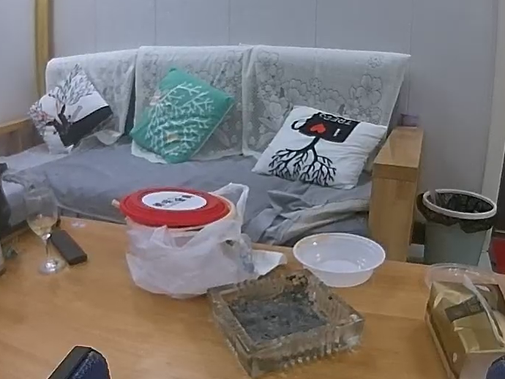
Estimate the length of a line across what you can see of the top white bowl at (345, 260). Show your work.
Actual span: about 14.3 cm
Edge pixels: (297, 260), (384, 260)
Span in pixels = 384 - 297 = 87 px
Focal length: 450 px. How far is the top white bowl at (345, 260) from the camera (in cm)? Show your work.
Depth = focal length * actual span / span in pixels = 450 * 14.3 / 87 = 74.0 cm
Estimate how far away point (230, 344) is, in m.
0.55
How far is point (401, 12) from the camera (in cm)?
166.1
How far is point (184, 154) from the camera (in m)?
1.78
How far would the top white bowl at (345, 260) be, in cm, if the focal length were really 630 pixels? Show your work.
Depth = focal length * actual span / span in pixels = 630 * 14.3 / 87 = 103.6 cm
